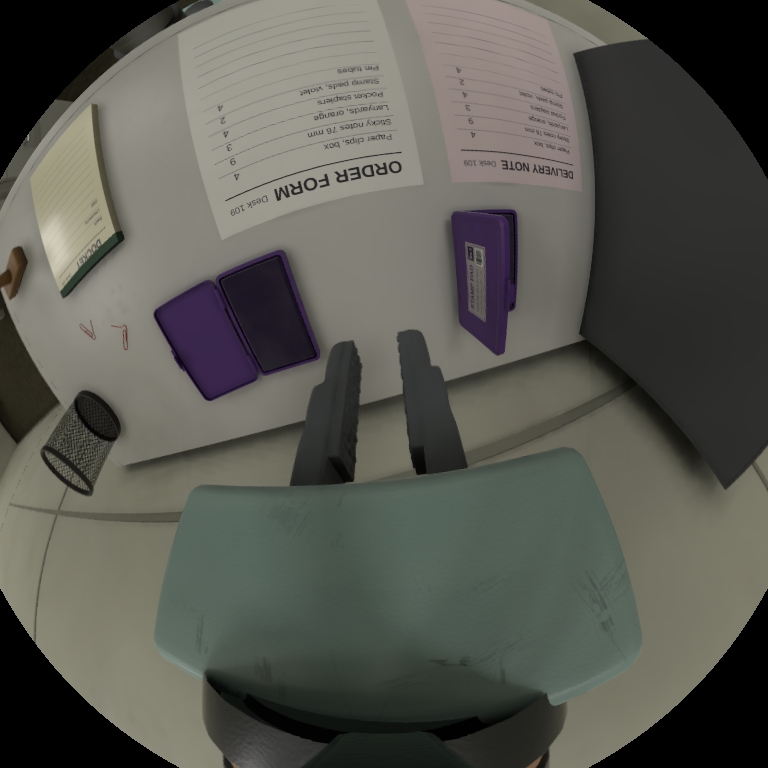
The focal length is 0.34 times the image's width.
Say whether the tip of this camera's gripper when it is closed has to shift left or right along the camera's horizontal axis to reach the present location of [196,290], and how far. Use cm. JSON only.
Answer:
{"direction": "left", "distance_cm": 13.6}

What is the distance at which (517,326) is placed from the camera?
0.240 m

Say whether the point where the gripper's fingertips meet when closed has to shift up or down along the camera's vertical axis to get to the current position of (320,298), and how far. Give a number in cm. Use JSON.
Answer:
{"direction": "up", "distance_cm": 3.7}

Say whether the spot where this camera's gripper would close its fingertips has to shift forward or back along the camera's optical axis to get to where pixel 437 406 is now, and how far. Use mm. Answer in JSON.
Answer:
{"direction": "back", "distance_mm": 58}

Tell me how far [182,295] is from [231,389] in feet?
0.304

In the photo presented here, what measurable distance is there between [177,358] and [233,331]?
0.183 ft

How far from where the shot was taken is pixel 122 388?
0.182m

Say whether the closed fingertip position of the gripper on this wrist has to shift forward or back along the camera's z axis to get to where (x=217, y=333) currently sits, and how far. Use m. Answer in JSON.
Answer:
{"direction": "forward", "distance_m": 0.043}

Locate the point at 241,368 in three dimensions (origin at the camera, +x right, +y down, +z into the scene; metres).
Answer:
(-0.121, -0.013, 0.200)

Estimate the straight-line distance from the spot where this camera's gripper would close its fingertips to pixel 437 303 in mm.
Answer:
99

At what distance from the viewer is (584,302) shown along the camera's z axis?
236 mm

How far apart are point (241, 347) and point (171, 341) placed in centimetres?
6.3

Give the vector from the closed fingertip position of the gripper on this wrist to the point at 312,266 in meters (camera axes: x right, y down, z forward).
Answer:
(-0.049, -0.057, 0.039)

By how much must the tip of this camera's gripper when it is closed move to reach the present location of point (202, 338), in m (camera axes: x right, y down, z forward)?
(-0.141, -0.008, 0.040)

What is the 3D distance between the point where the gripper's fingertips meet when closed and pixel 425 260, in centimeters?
9.2

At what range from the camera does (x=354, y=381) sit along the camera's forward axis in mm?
102

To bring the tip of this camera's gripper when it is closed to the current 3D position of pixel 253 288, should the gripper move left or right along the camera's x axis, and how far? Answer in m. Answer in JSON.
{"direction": "left", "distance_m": 0.090}

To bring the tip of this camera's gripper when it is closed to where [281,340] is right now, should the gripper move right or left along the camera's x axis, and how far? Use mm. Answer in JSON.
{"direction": "left", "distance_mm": 77}

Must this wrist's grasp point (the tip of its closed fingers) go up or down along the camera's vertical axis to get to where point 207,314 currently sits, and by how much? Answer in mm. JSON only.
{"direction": "up", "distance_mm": 25}

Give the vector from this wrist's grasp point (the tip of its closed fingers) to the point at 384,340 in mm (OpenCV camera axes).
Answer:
(3, -9, 90)
